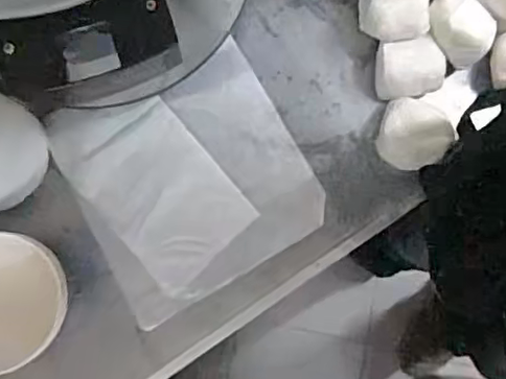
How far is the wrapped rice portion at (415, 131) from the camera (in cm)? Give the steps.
Endpoints: (376, 135), (456, 135)
Real size: about 9.1 cm
Apparent size = 456 - 376 = 80 px
Focal length: about 610 px
Distance = focal length * real size / apparent size = 610 * 9.1 / 80 = 69.4 cm
